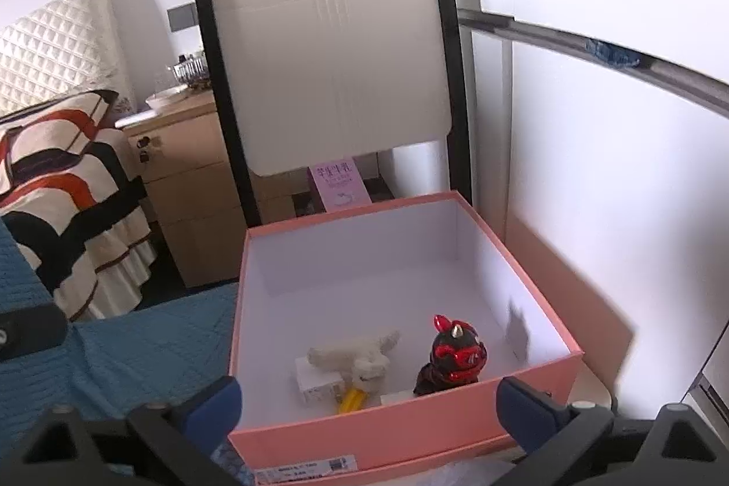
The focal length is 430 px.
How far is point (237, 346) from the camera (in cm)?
39.5
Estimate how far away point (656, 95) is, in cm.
26.2
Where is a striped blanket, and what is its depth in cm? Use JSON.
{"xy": [48, 165], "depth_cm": 85.3}
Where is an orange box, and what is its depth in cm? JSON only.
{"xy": [361, 272], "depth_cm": 64.7}
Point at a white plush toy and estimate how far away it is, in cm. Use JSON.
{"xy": [361, 361], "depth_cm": 44.9}
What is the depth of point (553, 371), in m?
0.334
